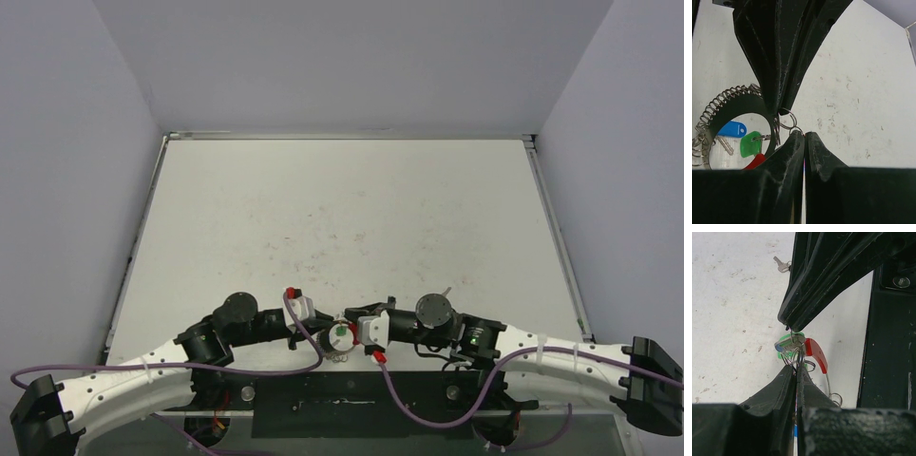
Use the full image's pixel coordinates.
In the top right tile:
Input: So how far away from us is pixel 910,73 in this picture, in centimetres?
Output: 69.6 centimetres
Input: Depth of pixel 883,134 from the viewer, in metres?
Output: 0.484 metres
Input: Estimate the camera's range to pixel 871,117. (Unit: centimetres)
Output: 47.7 centimetres
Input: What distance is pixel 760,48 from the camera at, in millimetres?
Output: 153 millimetres
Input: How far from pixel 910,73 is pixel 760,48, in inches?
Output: 26.9 inches
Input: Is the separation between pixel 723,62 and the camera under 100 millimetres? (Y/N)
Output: N
